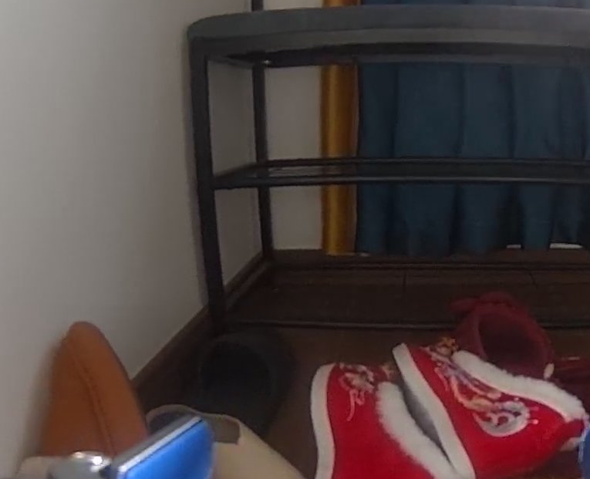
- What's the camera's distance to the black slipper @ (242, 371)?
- 27.7 in
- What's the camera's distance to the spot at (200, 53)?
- 30.2 in
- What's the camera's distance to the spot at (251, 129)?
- 42.4 in
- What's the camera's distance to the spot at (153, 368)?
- 25.8 in
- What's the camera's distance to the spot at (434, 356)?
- 22.4 in
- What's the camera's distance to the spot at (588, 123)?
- 37.7 in
